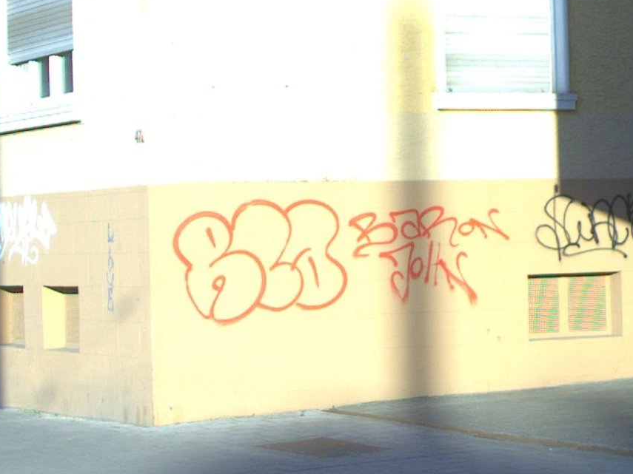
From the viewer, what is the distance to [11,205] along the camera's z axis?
85.2 feet

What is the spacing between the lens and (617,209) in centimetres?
2377

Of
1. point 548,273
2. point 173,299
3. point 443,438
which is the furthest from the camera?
point 548,273

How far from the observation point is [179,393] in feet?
72.1

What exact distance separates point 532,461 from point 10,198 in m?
9.70

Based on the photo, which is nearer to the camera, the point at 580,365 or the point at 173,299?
the point at 173,299

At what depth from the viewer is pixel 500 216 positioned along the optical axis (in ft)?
76.5

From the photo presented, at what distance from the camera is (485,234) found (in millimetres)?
23205

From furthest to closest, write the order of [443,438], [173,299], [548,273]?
1. [548,273]
2. [173,299]
3. [443,438]

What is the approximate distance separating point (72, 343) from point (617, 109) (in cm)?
568

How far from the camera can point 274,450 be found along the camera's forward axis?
19514 millimetres

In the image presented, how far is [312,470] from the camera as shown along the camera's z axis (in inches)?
704

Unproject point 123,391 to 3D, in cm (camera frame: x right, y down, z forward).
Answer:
(-177, 140, 2314)

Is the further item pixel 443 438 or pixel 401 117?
pixel 401 117

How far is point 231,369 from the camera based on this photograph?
72.6ft

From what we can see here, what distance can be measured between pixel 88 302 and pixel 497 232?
4.14m

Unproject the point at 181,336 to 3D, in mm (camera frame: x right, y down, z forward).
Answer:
(-1172, 853, 21960)

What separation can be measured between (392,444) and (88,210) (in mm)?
5586

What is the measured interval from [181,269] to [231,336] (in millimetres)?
740

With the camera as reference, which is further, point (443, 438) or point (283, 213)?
point (283, 213)

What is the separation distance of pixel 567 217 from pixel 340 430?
13.3 feet

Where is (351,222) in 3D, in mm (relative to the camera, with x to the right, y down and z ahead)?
(309, -128, 22665)

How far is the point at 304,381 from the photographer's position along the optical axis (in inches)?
883
